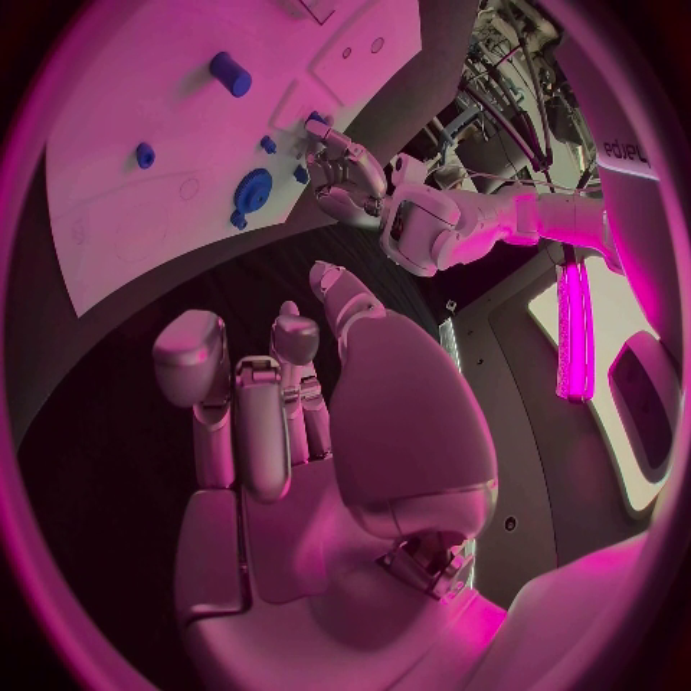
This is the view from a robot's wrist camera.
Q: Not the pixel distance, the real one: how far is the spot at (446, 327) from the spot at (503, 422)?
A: roughly 1.62 metres
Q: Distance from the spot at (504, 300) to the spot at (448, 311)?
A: roughly 0.87 metres
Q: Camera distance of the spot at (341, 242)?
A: roughly 1.46 metres
